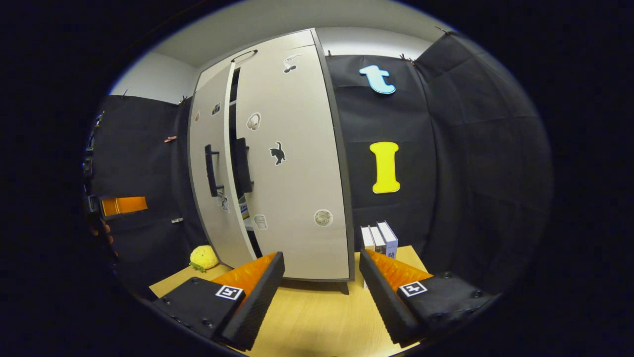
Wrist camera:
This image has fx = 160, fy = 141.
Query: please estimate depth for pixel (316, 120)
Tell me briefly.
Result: From the lens, pixel (316, 120) is about 32.9 cm away.
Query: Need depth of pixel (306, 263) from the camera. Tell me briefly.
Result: Along the camera's viewing axis, pixel (306, 263) is 38.6 cm out.
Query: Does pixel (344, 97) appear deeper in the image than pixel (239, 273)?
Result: yes
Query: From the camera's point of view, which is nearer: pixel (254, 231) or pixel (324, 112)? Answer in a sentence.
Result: In the depth comparison of pixel (254, 231) and pixel (324, 112), the closer one is pixel (324, 112).
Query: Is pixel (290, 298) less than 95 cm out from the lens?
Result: yes
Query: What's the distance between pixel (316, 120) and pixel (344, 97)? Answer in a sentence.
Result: In the real scene, pixel (316, 120) and pixel (344, 97) are separated by 56.9 cm, point to point.
